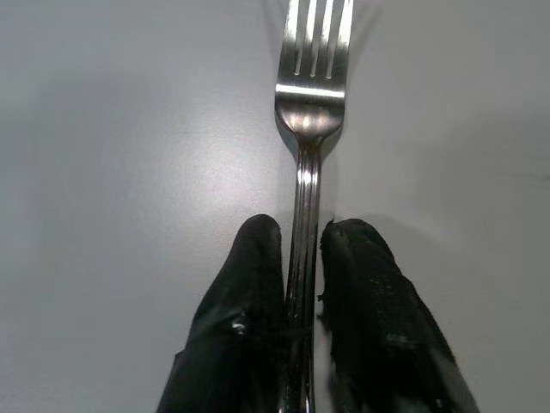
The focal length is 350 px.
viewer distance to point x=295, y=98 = 110 mm
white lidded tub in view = no
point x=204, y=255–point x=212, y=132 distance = 42 mm
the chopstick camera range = not in the image
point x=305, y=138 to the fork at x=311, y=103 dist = 11 mm
